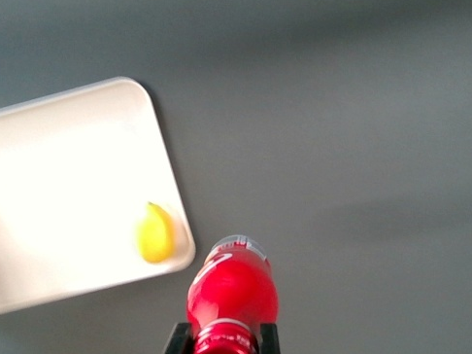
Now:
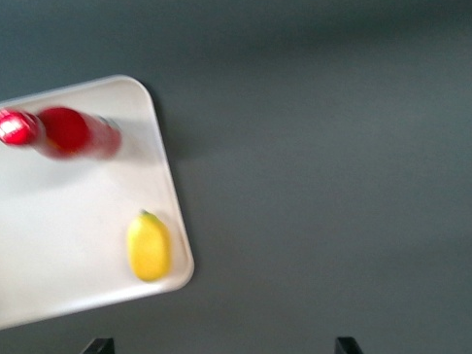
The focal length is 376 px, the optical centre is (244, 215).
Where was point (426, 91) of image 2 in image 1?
[410, 84]
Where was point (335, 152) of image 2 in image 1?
[323, 143]
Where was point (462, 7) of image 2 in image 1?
[446, 1]
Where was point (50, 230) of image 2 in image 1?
[67, 219]
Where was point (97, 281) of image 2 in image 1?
[110, 264]
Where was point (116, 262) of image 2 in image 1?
[126, 246]
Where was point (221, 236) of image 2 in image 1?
[220, 222]
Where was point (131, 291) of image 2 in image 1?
[140, 272]
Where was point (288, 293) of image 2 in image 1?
[281, 271]
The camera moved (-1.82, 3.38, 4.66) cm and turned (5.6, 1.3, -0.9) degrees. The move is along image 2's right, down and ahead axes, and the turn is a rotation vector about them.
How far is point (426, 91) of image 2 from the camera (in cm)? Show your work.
In image 1: (410, 84)
Lens distortion: small
Corrected for the turn = (410, 84) rotated by (-5.6, -1.3, 0.9) degrees = (397, 127)
Disparity in y = 127 − 91 = 36 px
Pixels from centre = 127 − 215 = -88 px
Depth = (focal length × move down − pixels from centre × move ahead) ÷ disparity = (376 × 3.38 − (-88) × 4.66) ÷ 36 = (1270.88 − (-410.08)) ÷ 36 = 1680.96 ÷ 36 = 46.7 cm
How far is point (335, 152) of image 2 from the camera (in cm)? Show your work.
In image 1: (323, 143)
Lens distortion: small
Corrected for the turn = (323, 143) rotated by (-5.6, -1.3, 0.9) degrees = (314, 182)
Disparity in y = 182 − 152 = 30 px
Pixels from centre = 182 − 215 = -33 px
Depth = (focal length × move down − pixels from centre × move ahead) ÷ disparity = (376 × 3.38 − (-33) × 4.66) ÷ 30 = (1270.88 − (-153.78)) ÷ 30 = 1424.66 ÷ 30 = 47.5 cm
